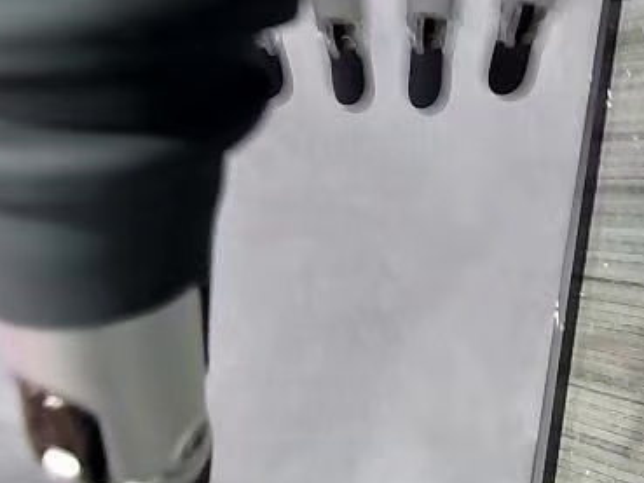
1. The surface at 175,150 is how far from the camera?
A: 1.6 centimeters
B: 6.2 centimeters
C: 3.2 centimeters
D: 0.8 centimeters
B
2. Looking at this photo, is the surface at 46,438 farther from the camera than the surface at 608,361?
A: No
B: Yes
A
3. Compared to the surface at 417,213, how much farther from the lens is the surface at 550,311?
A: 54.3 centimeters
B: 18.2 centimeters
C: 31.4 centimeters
B
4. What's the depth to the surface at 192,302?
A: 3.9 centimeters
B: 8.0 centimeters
B
